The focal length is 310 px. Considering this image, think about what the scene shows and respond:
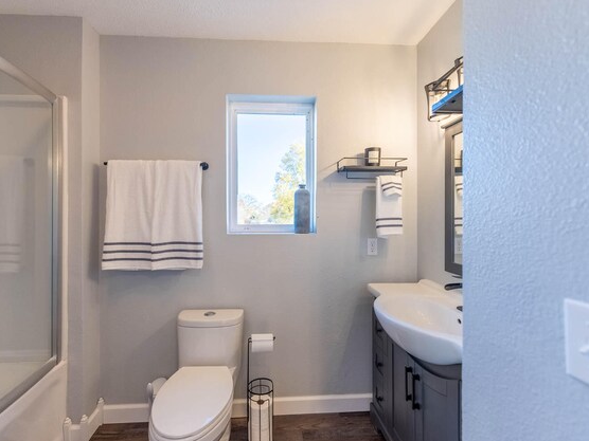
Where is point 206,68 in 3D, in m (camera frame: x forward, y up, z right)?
(1.94, 0.95, -0.55)

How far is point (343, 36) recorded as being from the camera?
1934mm

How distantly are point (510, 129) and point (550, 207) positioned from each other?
0.16 metres

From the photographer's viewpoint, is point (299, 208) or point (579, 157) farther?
point (299, 208)

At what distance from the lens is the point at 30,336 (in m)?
1.62

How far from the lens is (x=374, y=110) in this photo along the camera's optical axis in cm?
202

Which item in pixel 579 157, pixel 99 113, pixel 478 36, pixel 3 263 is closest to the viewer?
pixel 579 157

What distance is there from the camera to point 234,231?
6.86 ft

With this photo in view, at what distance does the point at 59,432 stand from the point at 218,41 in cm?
240

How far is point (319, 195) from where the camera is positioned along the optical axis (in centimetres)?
201

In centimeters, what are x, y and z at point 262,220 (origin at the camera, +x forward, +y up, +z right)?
(212, 0, -22)

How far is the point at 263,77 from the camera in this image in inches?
77.3

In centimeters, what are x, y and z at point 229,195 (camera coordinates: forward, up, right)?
(207, 17, -43)

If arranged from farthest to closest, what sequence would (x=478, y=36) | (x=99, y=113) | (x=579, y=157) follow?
(x=99, y=113) > (x=478, y=36) > (x=579, y=157)

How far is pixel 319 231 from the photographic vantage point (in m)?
2.00

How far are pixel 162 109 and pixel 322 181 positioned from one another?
1.09 metres

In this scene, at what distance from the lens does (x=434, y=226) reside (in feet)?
6.07

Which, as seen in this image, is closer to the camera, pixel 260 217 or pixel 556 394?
pixel 556 394

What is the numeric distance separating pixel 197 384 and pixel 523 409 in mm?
1375

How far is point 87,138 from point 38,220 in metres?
0.52

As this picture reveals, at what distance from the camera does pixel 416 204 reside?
2.06m

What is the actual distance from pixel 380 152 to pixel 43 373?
7.23 ft
